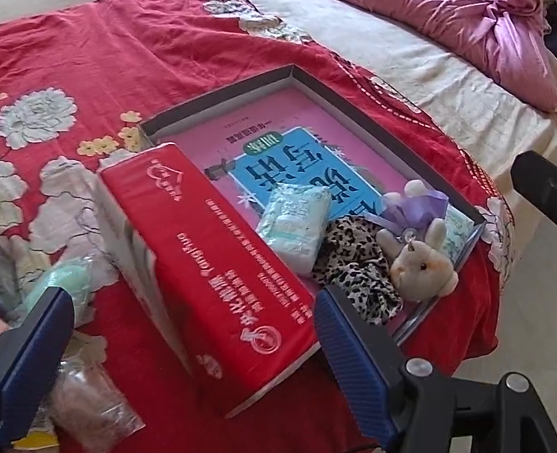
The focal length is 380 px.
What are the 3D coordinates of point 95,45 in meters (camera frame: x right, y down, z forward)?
(-0.260, -0.268, 0.459)

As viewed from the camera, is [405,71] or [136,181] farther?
[405,71]

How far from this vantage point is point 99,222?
255 mm

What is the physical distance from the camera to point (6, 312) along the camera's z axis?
0.697ft

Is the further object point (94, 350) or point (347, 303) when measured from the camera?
point (94, 350)

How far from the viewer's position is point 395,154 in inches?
15.89

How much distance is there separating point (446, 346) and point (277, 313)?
0.201m

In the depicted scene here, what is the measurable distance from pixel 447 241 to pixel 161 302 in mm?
258

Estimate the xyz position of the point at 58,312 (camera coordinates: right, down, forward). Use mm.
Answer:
(-63, 27, 94)

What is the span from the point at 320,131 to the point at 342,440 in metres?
0.316

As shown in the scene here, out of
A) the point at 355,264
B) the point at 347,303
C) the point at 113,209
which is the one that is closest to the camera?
the point at 347,303

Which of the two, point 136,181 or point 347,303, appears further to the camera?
point 136,181

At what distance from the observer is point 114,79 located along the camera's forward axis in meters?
0.418

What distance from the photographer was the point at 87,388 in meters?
0.202

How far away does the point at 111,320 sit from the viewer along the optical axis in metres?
0.256

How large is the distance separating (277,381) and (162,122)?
0.896 ft

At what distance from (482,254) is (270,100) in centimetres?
30.2

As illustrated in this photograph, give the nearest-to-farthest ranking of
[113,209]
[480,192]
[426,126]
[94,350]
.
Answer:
[113,209] < [94,350] < [480,192] < [426,126]

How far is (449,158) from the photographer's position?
430 millimetres

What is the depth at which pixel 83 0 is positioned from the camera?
1.799 ft

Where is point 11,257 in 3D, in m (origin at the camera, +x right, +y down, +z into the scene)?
(-0.229, 0.033, 0.267)

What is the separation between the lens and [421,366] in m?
0.083

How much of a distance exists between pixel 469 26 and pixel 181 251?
0.761 m
